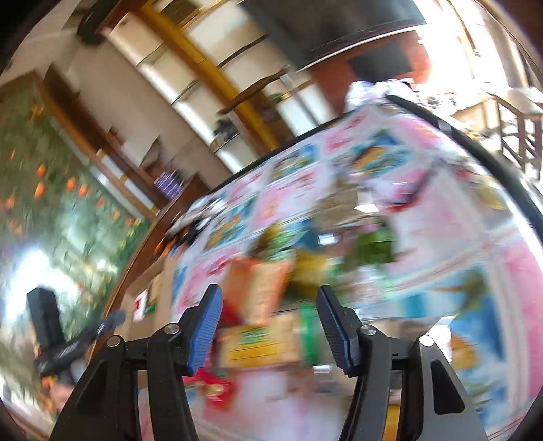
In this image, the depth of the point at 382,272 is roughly 151 millimeters.
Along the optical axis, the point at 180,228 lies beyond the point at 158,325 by 261 millimeters.
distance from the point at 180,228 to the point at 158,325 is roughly 316 millimeters
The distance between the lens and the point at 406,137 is 237 millimeters.
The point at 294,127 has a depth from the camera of 1022 millimeters.
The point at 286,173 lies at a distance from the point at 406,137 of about 260 millimeters.
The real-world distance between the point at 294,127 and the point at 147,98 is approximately 1355 millimeters.
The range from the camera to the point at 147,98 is 1290 millimeters.
